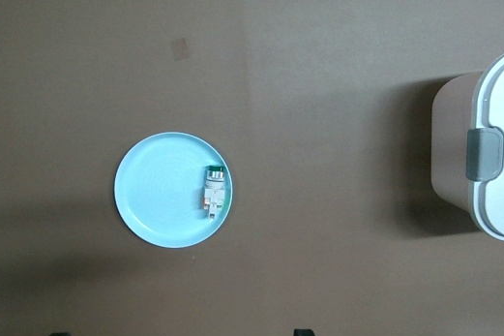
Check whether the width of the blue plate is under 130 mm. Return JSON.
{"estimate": false}

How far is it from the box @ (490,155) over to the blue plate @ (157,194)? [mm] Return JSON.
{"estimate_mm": 452}

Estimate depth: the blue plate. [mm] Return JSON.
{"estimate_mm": 597}

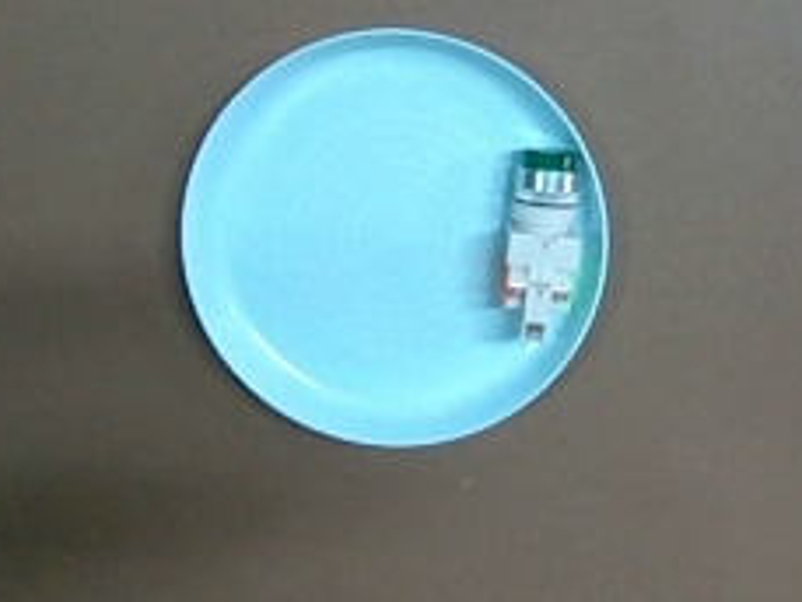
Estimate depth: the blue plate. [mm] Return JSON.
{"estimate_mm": 600}

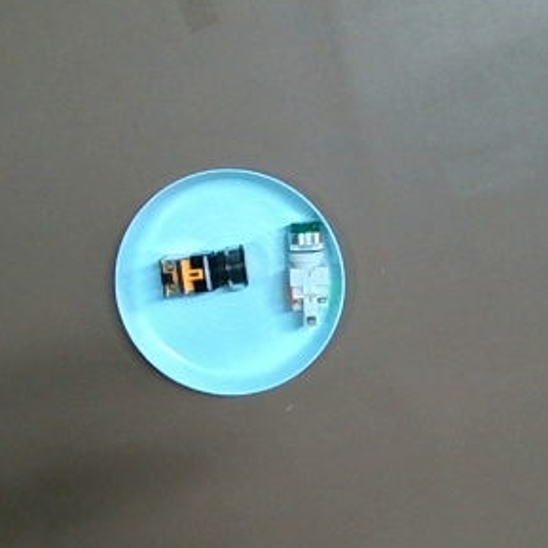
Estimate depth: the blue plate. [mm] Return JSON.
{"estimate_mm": 612}

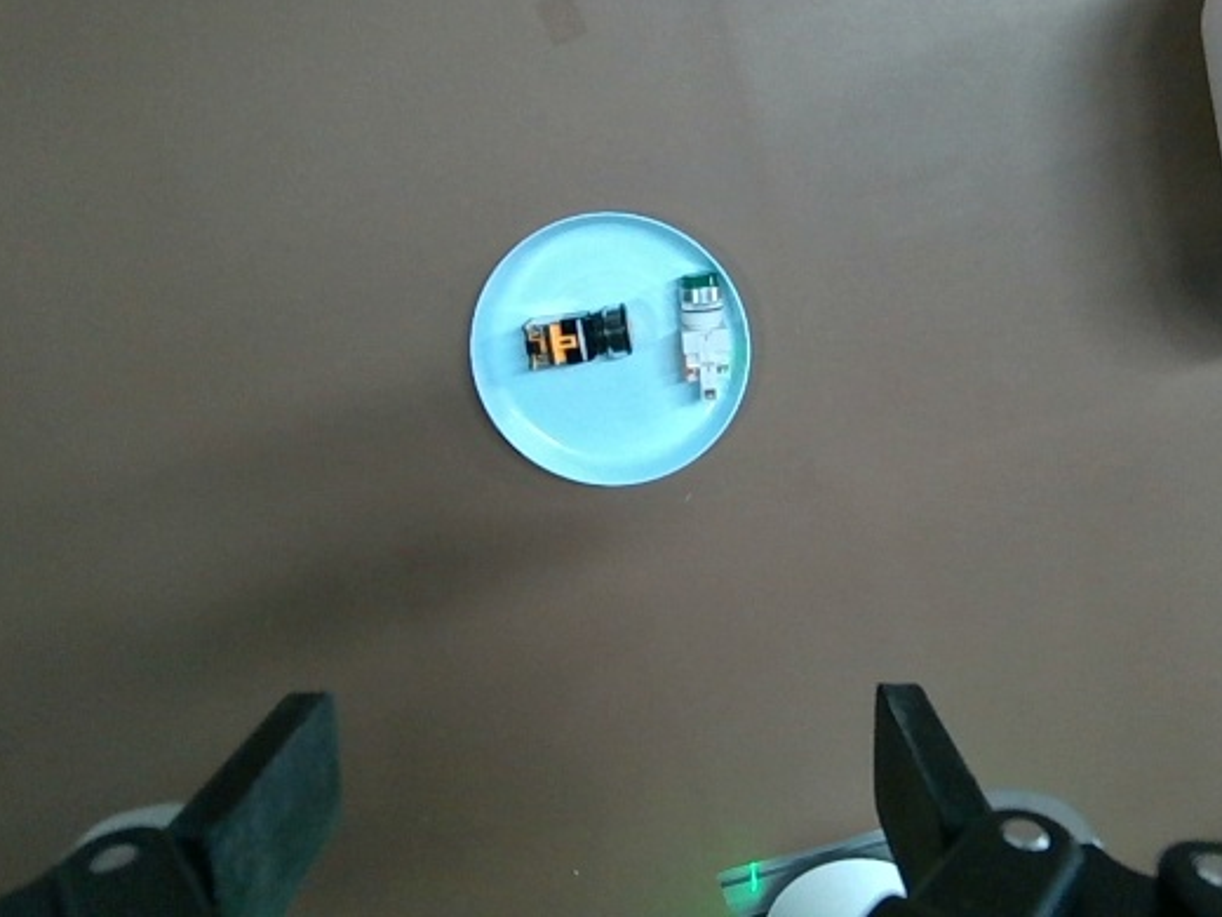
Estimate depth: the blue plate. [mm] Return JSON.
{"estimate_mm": 625}

